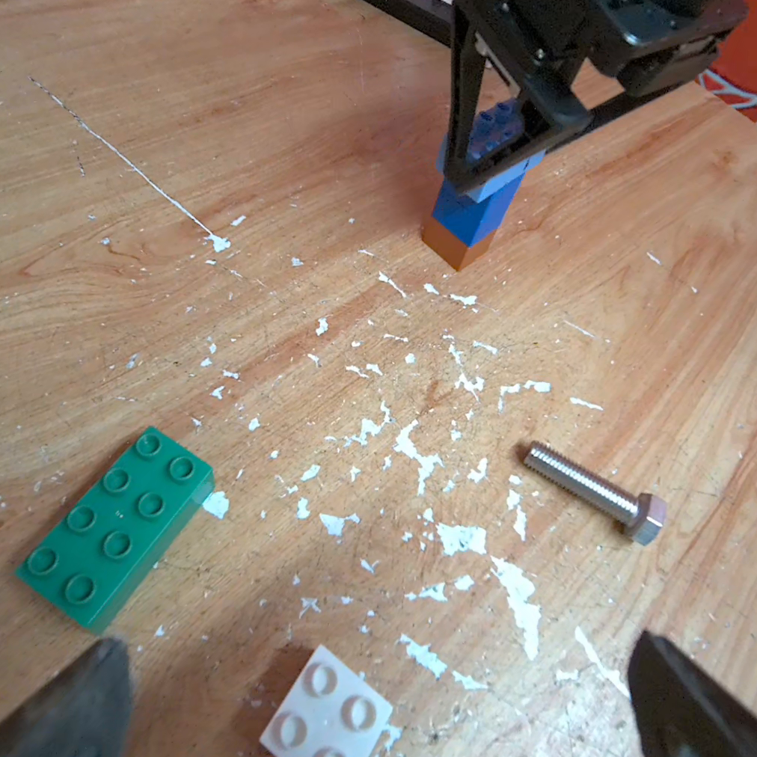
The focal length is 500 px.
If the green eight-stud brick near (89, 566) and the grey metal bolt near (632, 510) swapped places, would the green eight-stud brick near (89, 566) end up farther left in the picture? No
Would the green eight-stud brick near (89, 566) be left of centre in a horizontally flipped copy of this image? No
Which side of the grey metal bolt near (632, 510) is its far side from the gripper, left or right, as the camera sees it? Right
